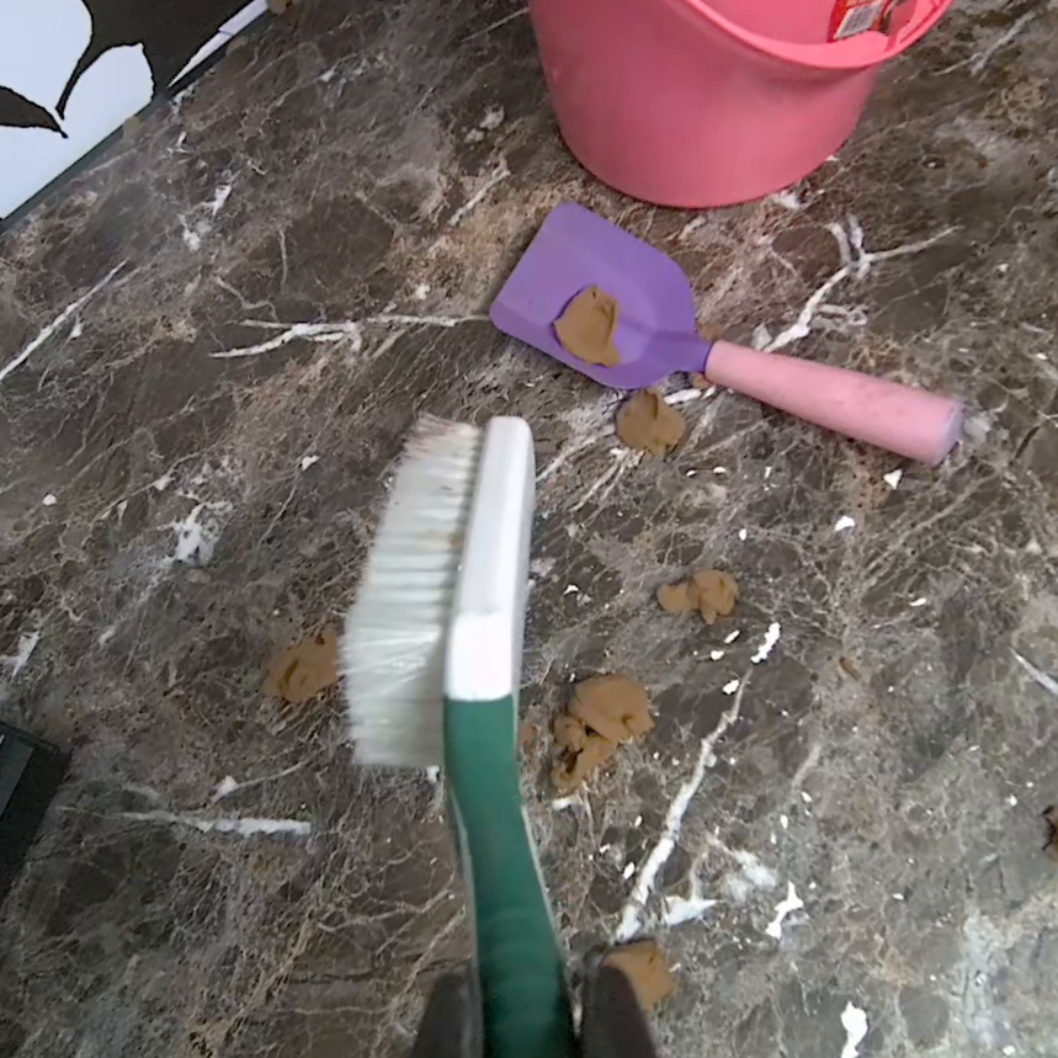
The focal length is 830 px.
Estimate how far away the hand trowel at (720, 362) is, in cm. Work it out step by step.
True span ≈ 18.1 cm
Edge pixels: (521, 258), (891, 451)
Span in pixels = sqrt((891 - 521)^2 + (451 - 258)^2) = 417 px
Distance from the camera = focal length * true span / span in pixels = 830 * 18.1 / 417 = 36.0 cm
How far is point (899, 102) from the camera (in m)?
0.411
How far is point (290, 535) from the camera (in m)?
0.382
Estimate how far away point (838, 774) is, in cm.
30.7
